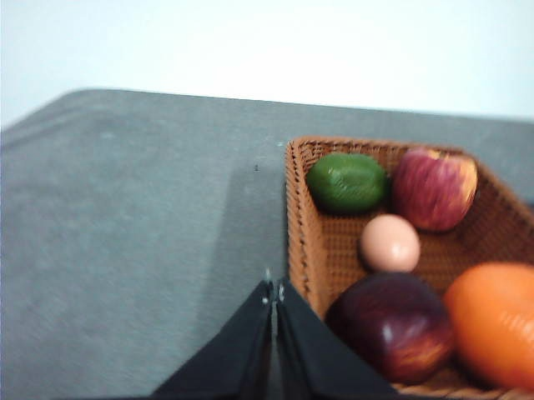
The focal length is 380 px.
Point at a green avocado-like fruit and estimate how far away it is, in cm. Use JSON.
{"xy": [345, 182], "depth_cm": 34.6}
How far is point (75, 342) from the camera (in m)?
0.240
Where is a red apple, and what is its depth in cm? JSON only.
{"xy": [433, 189], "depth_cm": 32.8}
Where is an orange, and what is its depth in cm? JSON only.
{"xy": [497, 321], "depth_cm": 20.4}
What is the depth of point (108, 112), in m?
0.613
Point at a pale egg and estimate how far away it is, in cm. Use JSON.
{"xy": [390, 244], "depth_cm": 28.4}
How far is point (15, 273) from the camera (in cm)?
28.7
